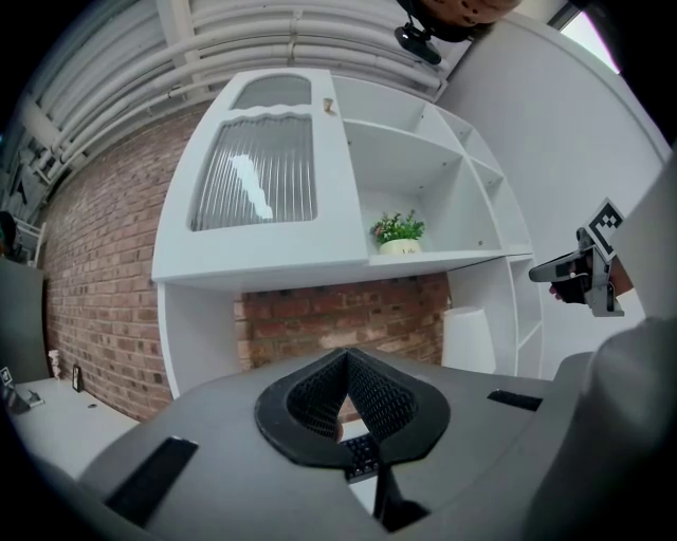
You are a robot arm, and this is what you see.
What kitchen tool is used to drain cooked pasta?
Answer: A colander
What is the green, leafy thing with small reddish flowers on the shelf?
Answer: A potted plant
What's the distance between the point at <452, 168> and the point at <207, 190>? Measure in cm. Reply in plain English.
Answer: Measured in 3D, the distance from the point at <452, 168> to the point at <207, 190> is 63.3 cm.
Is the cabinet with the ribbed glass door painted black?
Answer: No, it's white.
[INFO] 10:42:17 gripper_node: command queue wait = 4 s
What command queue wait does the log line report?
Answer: The log reports a command queue wait of 4 s.
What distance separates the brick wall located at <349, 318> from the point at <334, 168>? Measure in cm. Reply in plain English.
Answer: Measured point to point, the brick wall located at <349, 318> and the point at <334, 168> are 41.9 cm apart.
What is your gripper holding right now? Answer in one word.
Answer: Nothing
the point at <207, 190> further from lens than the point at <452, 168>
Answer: no
